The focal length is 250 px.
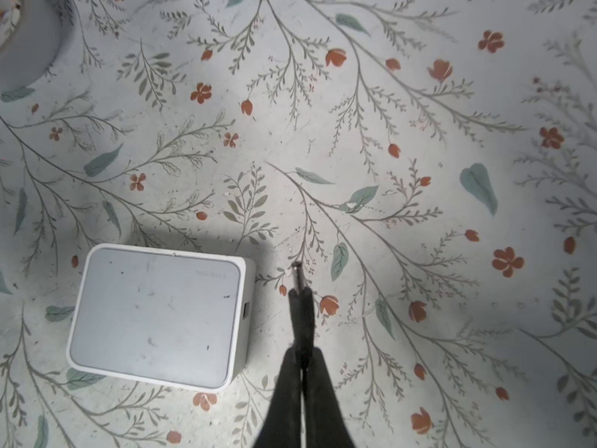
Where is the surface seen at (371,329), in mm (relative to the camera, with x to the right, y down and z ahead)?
(45, 60, 153)

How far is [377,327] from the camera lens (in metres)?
0.153

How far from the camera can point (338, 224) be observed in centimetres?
16.5

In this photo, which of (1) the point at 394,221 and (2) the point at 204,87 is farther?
(2) the point at 204,87

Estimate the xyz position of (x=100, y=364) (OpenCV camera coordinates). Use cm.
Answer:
(-11.6, 7.7, 15.2)

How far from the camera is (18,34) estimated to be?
197mm

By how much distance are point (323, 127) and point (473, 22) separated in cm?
12.9

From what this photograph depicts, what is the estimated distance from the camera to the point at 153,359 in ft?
0.485

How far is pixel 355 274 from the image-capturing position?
0.159 metres

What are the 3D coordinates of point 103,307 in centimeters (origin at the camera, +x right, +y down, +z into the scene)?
(-11.8, 4.7, 15.7)

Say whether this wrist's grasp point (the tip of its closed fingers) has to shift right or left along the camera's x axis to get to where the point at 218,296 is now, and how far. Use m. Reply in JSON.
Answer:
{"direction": "left", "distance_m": 0.048}

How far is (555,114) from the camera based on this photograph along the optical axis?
15.7 centimetres

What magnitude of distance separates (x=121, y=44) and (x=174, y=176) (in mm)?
126

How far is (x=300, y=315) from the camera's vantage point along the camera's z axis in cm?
8.2

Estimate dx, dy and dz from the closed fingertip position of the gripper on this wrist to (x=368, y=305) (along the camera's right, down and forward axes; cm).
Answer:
(4.2, -0.1, 6.0)

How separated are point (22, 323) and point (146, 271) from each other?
11.5 centimetres

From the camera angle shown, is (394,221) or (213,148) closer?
(394,221)

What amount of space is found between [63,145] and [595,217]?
374 mm

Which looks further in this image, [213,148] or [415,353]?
[213,148]

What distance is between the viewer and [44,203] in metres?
0.199

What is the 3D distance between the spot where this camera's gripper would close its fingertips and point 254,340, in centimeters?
7.6

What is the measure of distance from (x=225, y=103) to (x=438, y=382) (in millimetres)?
223

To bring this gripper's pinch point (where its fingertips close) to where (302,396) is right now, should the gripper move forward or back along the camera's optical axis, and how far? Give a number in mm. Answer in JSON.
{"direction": "back", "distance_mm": 23}

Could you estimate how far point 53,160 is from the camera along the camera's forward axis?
0.203m

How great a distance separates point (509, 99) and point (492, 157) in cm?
4.1
